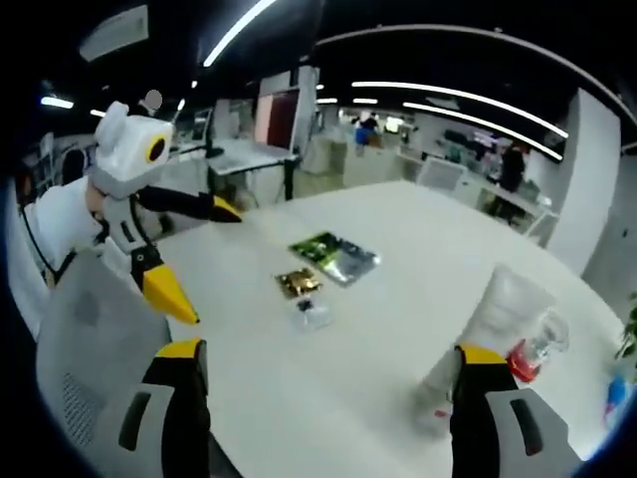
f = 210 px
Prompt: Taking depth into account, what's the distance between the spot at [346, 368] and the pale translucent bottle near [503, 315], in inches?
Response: 7.4 inches.

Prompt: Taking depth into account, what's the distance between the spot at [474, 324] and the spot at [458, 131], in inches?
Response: 174.8 inches.

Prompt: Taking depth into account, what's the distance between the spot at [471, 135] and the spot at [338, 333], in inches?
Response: 174.9 inches.

